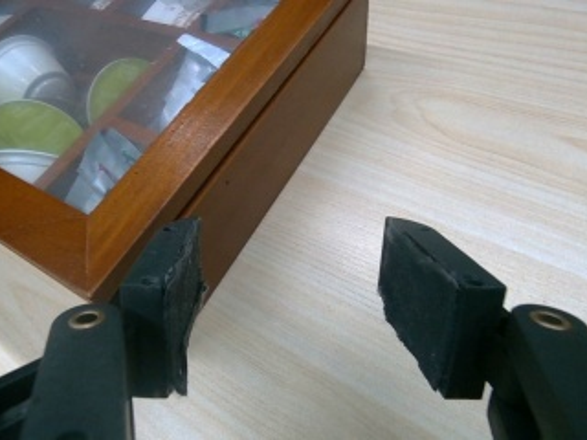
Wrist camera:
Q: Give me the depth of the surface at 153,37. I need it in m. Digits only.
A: 0.196
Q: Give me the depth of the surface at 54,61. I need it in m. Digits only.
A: 0.198
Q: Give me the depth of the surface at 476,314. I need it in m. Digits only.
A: 0.072
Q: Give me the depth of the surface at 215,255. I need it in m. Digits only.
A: 0.166
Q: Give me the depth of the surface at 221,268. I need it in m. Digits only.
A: 0.175
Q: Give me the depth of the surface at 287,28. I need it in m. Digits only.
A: 0.167
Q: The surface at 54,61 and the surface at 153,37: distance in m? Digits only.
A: 0.056
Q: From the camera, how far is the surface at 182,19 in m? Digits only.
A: 0.203
